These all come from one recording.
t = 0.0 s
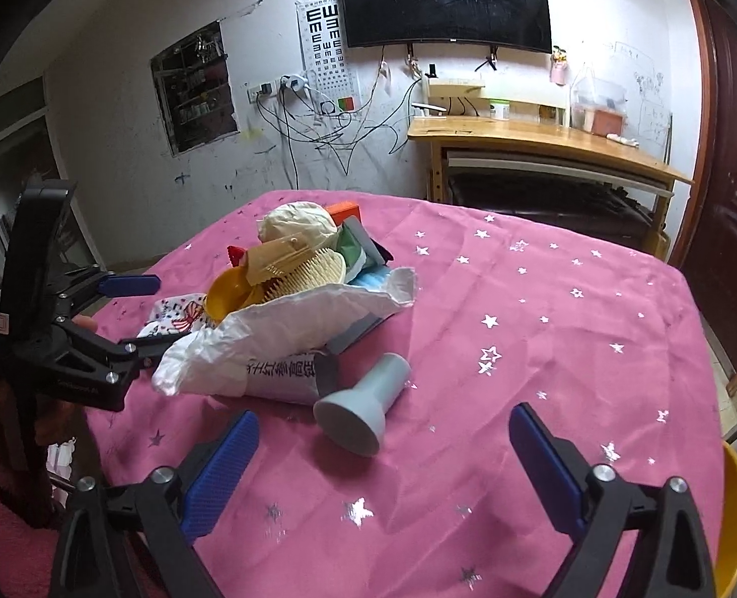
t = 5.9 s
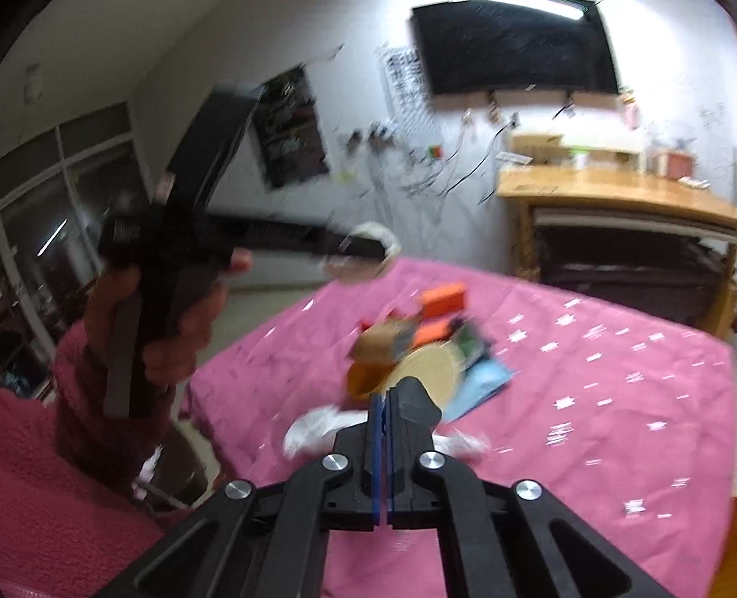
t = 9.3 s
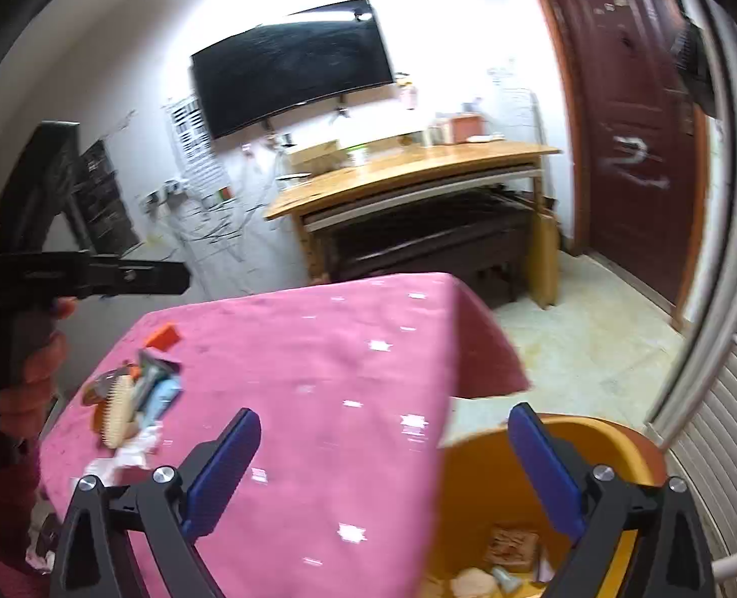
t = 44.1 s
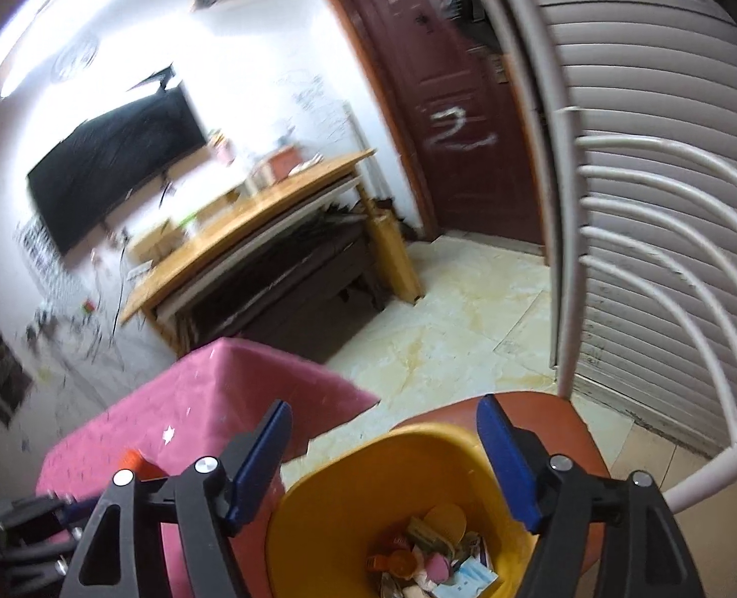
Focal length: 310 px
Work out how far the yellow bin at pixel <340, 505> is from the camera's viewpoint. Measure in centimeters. 27.3 cm
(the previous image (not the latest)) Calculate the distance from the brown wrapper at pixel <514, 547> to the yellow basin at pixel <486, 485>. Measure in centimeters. 12.5 cm
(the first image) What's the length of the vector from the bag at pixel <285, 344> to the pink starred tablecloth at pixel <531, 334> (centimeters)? 14.1 cm
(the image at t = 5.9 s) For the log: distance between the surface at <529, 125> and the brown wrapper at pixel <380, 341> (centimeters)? 146.3 cm
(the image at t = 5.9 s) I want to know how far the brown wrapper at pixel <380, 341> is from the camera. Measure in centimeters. 24.6 cm
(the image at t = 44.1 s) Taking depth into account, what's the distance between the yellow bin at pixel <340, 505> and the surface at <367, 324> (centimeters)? 121.4 cm
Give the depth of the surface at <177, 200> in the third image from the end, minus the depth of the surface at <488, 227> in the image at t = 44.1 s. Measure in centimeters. -146.2 cm
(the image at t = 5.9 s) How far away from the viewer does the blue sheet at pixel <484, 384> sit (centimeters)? 23.6 cm
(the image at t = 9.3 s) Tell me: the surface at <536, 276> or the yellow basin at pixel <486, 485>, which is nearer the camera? the yellow basin at pixel <486, 485>
